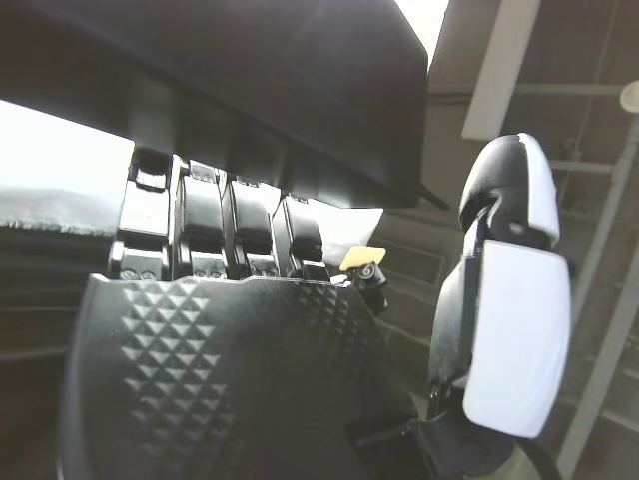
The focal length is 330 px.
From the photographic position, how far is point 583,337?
6.045ft

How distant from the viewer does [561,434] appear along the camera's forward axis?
1881 millimetres

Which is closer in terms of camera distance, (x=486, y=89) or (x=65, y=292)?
(x=65, y=292)

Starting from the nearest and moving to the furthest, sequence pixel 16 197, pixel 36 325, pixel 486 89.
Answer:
pixel 16 197 → pixel 36 325 → pixel 486 89

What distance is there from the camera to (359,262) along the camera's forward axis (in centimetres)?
43.0

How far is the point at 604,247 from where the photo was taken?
5.703 ft

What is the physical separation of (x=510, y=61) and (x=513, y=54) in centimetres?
4.5

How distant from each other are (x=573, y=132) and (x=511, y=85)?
1.742 ft

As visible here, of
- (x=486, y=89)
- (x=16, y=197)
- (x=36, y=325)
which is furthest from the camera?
(x=486, y=89)

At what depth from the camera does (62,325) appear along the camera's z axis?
42.5cm

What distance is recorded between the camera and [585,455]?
1.852m

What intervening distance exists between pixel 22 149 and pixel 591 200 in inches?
96.16

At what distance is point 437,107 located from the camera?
185.6 cm

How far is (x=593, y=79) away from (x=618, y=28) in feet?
1.159

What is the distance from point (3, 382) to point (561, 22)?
3.032 m

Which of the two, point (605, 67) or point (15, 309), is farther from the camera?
point (605, 67)

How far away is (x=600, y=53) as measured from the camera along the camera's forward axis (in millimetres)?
1985

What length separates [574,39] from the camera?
2.025m

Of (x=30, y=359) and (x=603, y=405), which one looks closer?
(x=30, y=359)

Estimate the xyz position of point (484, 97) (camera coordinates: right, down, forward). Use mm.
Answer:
(855, -919, 1811)

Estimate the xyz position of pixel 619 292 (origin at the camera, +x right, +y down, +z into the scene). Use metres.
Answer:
(1.588, 0.156, 1.772)

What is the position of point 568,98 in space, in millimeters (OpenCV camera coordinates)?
(1445, -1001, 1957)

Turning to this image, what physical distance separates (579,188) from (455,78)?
993mm
